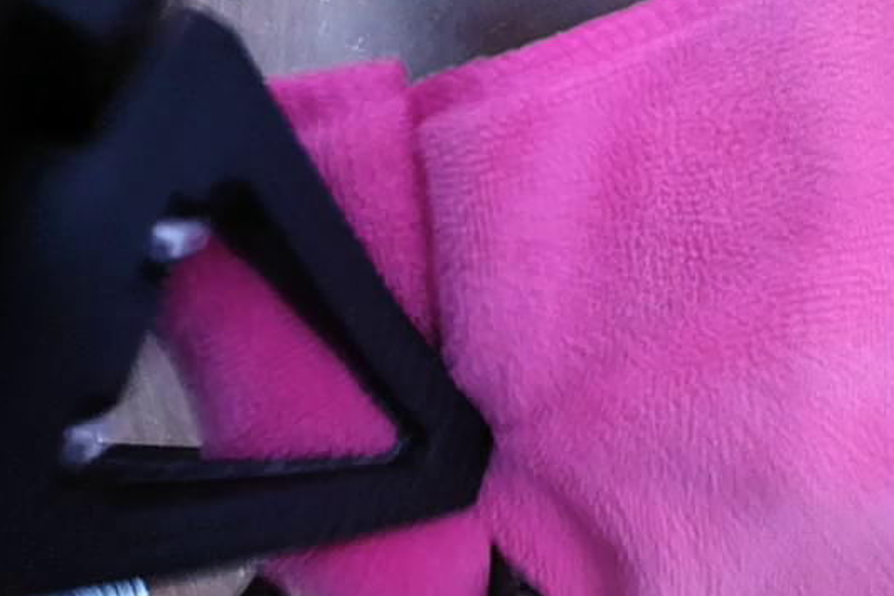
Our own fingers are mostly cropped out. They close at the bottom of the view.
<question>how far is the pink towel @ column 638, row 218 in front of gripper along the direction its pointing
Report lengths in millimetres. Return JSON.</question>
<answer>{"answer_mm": 12}</answer>
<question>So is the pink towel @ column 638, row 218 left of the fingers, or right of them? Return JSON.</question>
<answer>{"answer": "right"}</answer>
